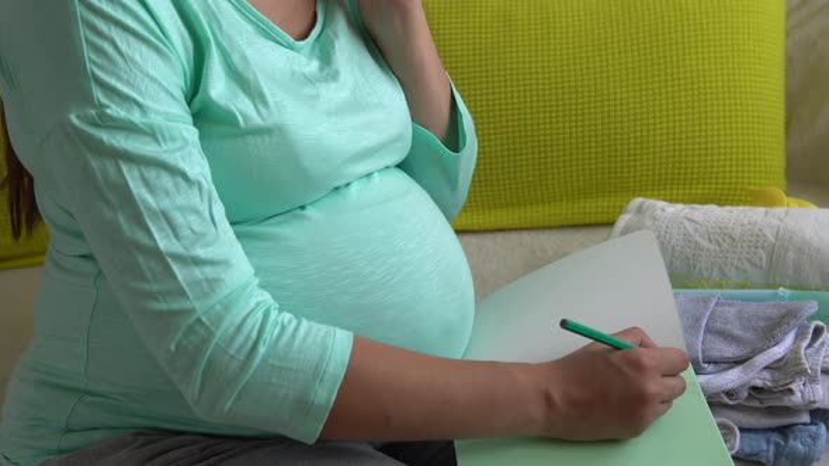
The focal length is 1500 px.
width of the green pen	0.8 centimeters.
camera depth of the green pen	113.5 centimeters.
